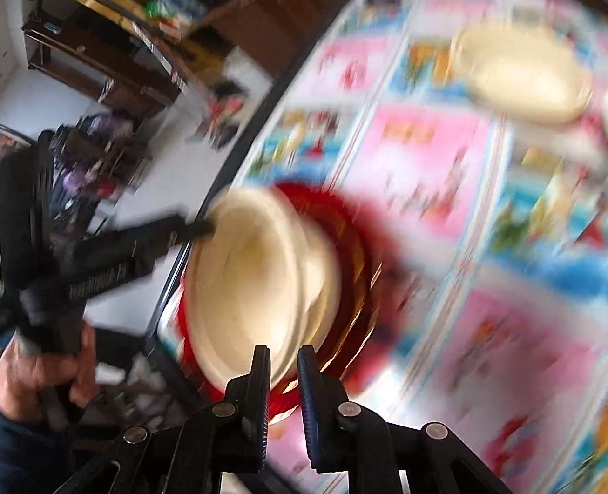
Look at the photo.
[request] Please estimate how far the spot at pixel 100,126 lies from the spot at pixel 410,235. Use cm.
[reply] approx. 363.3 cm
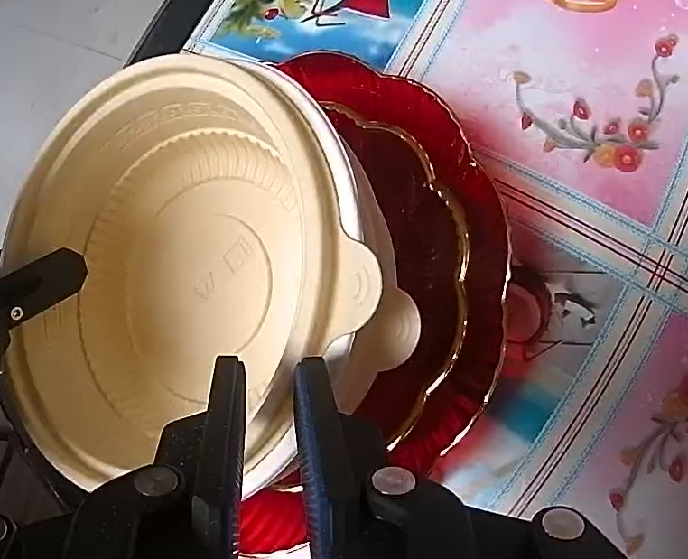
[request] Please estimate how far the spot at pixel 415,287 lies from the spot at pixel 341,274. Use cm.
[reply] approx. 8.0 cm
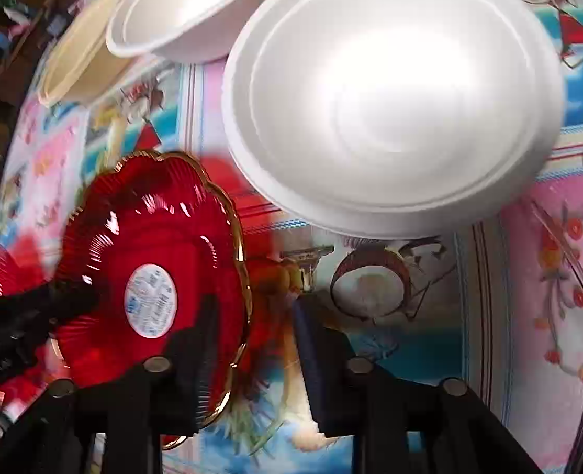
[request] Please estimate how far the spot at pixel 320,323 lies from the spot at pixel 315,162. Use cm.
[reply] approx. 7.4 cm
